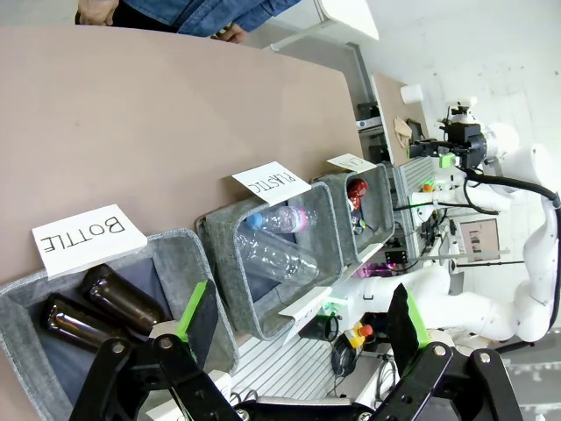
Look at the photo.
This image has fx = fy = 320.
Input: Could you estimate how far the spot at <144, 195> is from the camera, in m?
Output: Around 0.457 m.
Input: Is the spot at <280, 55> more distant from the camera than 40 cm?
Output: yes
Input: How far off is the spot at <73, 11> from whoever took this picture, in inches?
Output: 41.6 in.
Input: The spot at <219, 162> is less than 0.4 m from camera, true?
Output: no
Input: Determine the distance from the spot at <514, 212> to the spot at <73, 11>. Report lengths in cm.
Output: Straight line: 398.6 cm.
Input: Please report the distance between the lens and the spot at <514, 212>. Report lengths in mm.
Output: Somewhere near 2749 mm.
